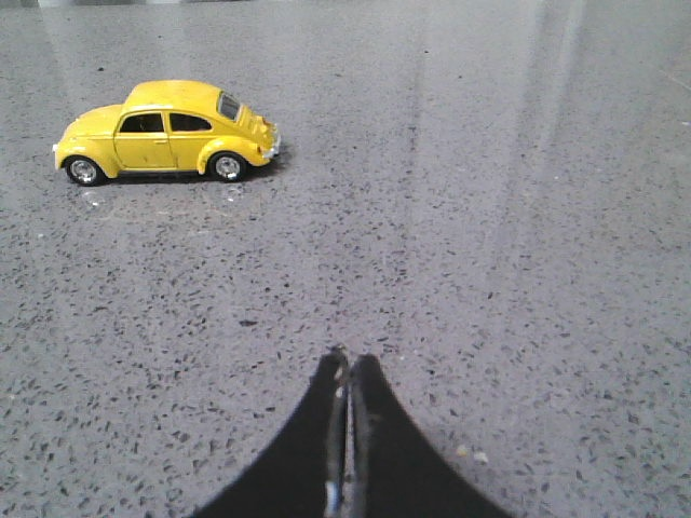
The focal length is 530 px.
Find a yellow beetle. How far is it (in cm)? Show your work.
Position in the image: (174, 126)
Endpoints: (164, 80), (167, 170)
Size in pixels = sqrt((167 - 164)**2 + (170 - 80)**2) = 90 px
Physical size ~ 4.7 cm
Depth = focal length * physical size / size in pixels = 530 * 4.7 / 90 = 27.7 cm
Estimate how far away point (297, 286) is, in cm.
20.6
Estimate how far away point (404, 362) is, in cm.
17.6
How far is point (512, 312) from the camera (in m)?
0.194
